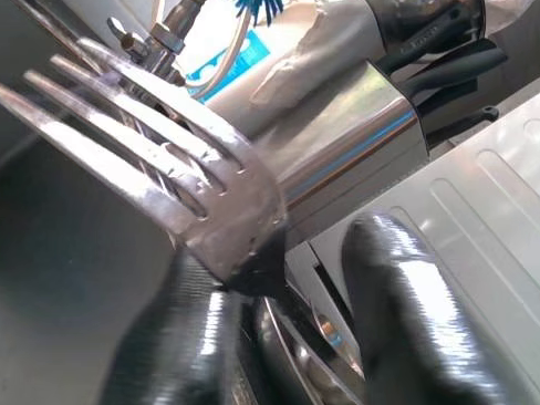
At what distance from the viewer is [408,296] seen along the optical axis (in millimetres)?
66

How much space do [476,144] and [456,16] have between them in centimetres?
30.8

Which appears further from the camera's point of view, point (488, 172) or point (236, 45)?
point (488, 172)

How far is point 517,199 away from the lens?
25.34 inches

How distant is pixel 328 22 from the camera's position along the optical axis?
1.471ft

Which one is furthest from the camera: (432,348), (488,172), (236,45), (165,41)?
(488,172)

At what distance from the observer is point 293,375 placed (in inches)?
11.69

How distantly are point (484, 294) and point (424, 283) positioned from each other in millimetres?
630

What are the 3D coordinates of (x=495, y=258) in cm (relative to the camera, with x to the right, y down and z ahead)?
(32.5, 8.1, 63.1)

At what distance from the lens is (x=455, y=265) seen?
64.2cm

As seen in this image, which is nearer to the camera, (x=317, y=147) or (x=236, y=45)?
(x=236, y=45)

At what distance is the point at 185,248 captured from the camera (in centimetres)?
7.8

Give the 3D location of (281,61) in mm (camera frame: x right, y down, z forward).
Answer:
(11, -142, 445)

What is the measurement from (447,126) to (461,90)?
0.044m

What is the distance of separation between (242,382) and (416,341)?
0.257 meters

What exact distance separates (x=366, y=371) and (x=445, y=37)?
1.449 feet

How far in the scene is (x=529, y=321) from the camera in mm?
591

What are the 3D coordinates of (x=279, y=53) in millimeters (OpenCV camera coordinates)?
(9, -156, 462)

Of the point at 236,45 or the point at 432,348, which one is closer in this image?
the point at 432,348

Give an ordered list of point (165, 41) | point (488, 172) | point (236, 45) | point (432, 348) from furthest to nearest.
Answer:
point (488, 172) > point (236, 45) > point (165, 41) > point (432, 348)

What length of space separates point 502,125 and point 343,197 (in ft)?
1.260

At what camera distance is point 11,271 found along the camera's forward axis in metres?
0.399

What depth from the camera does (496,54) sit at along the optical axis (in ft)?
1.396
